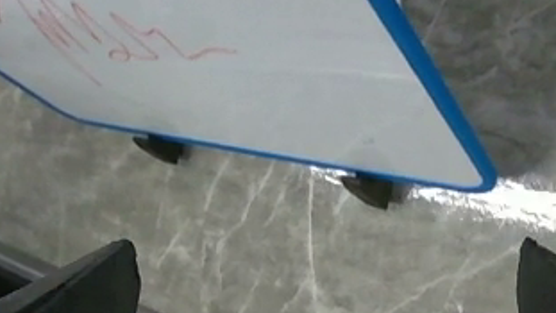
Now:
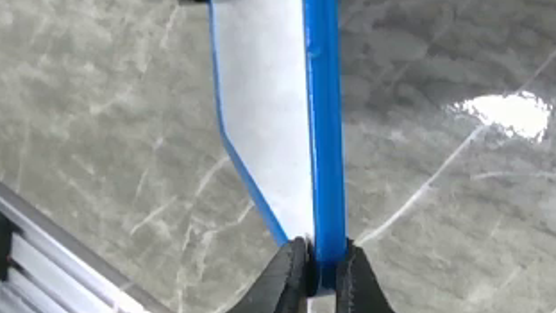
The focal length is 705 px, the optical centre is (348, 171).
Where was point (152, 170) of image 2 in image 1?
[167, 202]
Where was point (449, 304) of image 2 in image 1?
[427, 231]
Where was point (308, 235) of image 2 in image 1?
moved
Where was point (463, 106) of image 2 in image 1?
hidden
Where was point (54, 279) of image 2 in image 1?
out of view
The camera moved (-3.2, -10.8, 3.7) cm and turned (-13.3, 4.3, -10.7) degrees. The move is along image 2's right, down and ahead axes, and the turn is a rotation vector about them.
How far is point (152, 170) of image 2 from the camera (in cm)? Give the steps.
Match in image 1: (167, 202)
Lens distortion: small
With the camera's turn undone = (167, 202) rotated by (13.3, -4.3, 10.7) degrees = (118, -5)
Shift in y = -5 - 170 = -175 px
Pixels from centre = -5 - 171 = -176 px
Depth = (focal length * move down - pixels from centre * move ahead) / shift = (705 * (-10.8) - (-176) * 3.7) / (-175) = (-7614 - (-651.2)) / (-175) = -6962.8 / (-175) = 39.8 cm
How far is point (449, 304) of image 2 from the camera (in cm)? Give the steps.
Match in image 1: (427, 231)
Lens distortion: small
With the camera's turn undone = (427, 231) rotated by (13.3, -4.3, 10.7) degrees = (377, 76)
Shift in y = 76 - 304 = -228 px
Pixels from centre = 76 - 171 = -95 px
Depth = (focal length * move down - pixels from centre * move ahead) / shift = (705 * (-10.8) - (-95) * 3.7) / (-228) = (-7614 - (-351.5)) / (-228) = -7262.5 / (-228) = 31.9 cm
